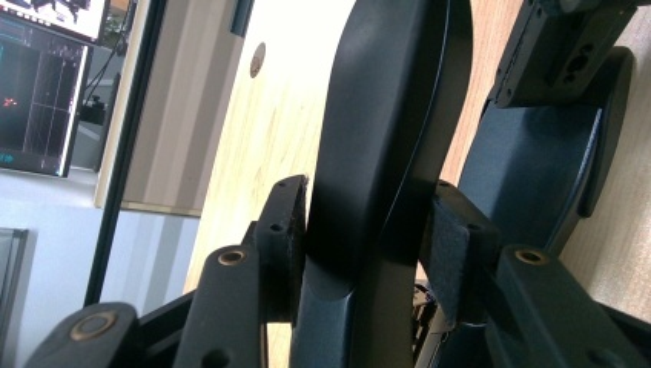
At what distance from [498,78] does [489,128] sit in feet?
0.097

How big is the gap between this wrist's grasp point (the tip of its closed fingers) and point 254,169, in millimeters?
301

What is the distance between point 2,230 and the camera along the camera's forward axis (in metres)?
1.099

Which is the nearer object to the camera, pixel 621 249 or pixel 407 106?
pixel 407 106

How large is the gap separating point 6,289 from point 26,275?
0.063 m

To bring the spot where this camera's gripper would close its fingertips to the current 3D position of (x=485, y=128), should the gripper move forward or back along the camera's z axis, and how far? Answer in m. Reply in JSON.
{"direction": "forward", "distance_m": 0.036}

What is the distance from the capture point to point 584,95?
4.75 inches

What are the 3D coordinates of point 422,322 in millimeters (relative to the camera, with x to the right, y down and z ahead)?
(31, 45, 106)

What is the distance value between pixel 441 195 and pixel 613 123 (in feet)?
0.271

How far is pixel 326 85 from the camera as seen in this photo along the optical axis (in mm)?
297

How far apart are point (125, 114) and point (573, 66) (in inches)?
45.54

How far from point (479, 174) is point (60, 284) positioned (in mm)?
1530

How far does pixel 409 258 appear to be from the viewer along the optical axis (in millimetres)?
78

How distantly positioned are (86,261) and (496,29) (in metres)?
1.506

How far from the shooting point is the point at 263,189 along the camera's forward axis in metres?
0.367

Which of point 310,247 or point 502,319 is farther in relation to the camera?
point 310,247

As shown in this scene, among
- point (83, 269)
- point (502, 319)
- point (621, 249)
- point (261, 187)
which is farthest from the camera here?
point (83, 269)

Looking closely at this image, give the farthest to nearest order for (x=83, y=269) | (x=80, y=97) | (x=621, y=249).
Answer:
(x=80, y=97)
(x=83, y=269)
(x=621, y=249)

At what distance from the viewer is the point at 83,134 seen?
69.97 inches

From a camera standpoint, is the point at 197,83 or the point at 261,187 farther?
the point at 197,83

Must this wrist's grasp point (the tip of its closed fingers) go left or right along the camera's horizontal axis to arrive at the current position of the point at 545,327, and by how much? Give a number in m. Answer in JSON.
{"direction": "right", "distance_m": 0.024}

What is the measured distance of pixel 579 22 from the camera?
0.314 ft

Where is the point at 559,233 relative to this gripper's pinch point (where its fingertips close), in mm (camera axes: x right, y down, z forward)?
(77, 11, 9)

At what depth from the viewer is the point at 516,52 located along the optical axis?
0.365ft

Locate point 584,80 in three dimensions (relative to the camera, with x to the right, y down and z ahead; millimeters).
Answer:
(86, -35, 111)

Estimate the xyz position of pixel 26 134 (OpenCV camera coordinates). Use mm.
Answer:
(-1315, -217, 1453)

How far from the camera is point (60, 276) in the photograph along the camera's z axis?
3.950ft
